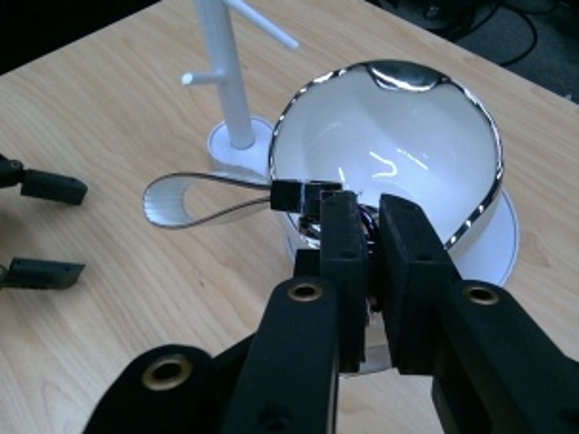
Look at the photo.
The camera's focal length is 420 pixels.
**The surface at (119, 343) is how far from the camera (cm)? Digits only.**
27.8

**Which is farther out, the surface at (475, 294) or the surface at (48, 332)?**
surface at (48, 332)

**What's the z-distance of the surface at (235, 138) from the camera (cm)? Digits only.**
33.9

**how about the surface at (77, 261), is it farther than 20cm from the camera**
Yes.

